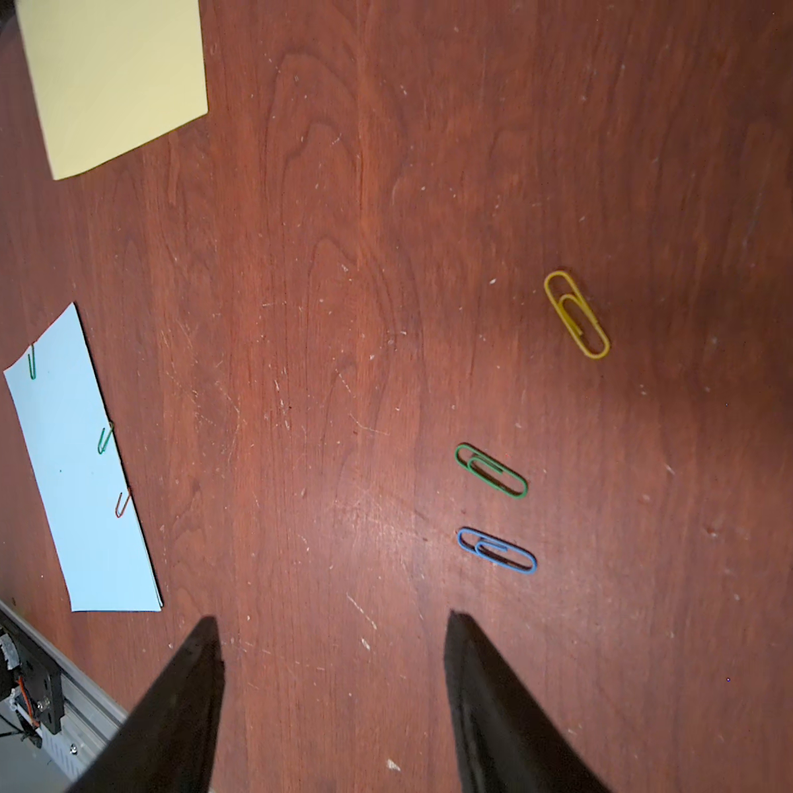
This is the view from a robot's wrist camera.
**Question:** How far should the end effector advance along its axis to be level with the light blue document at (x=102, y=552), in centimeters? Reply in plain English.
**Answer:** The approach depth from the fingertips to the light blue document at (x=102, y=552) is about 18.7 centimeters.

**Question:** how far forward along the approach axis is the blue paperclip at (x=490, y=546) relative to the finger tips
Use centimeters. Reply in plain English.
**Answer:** Ignoring sideways offset, the blue paperclip at (x=490, y=546) is ahead of the fingertips along the gripper's axis by 6.2 centimeters.

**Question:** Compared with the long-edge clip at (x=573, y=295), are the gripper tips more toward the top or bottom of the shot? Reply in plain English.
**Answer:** The gripper tips are nearer the bottom of the shot than the long-edge clip at (x=573, y=295).

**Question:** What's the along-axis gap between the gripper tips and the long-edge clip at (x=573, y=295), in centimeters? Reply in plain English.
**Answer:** For the fingertips to be even with the long-edge clip at (x=573, y=295), the arm must advance 7.5 centimeters.

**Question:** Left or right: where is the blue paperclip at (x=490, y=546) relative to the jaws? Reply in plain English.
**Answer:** The side of the gripper that the blue paperclip at (x=490, y=546) is on is the right.

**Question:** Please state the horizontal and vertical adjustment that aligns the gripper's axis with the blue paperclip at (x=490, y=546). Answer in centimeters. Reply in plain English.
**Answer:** The in-plane displacement from the gripper axis to the blue paperclip at (x=490, y=546) amounts to 5.6 centimeters right and 3.5 centimeters down.

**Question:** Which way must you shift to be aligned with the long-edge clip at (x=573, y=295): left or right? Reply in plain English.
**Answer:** Relative to the end effector, the long-edge clip at (x=573, y=295) falls on the right.

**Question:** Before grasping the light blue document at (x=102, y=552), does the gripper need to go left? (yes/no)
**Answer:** Yes.

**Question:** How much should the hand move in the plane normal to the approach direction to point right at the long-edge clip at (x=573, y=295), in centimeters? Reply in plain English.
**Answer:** Aligning the claw with the long-edge clip at (x=573, y=295) in the tool frame takes 7.3 centimeters right and 5.0 centimeters up.

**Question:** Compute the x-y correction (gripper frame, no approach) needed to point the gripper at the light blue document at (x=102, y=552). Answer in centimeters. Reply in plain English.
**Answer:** The alignment correction needed for the light blue document at (x=102, y=552) in the gripper's frame is 18.1 centimeters left and 16.6 centimeters down.

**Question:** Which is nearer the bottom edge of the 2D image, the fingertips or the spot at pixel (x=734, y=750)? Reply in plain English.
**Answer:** The spot at pixel (x=734, y=750) is closer to the bottom edge than the fingertips.

